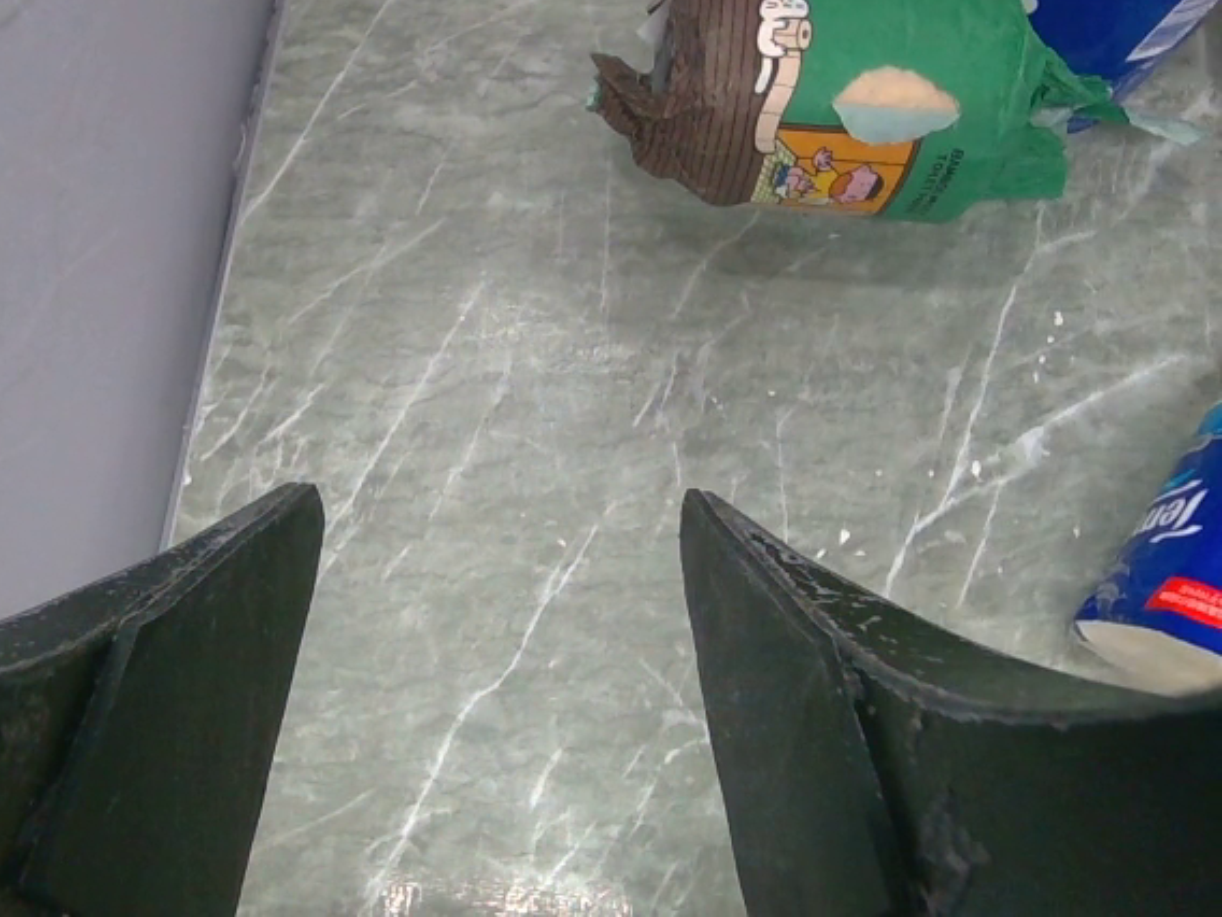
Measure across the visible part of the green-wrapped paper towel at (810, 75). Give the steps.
Physical size ≈ 20.9 cm
Opposite edges: (596, 68), (1105, 86)
Size in pixels = √((1105 − 596)² + (86 − 68)²) = 509 px
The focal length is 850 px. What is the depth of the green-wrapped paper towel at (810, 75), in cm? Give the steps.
Depth = focal length × physical size / size in pixels = 850 × 20.9 / 509 = 34.9 cm
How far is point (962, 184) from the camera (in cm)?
33.9
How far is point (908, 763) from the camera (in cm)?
6.9
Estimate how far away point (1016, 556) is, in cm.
36.8
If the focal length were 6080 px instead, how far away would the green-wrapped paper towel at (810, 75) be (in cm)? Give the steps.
Depth = focal length × physical size / size in pixels = 6080 × 20.9 / 509 = 249.7 cm
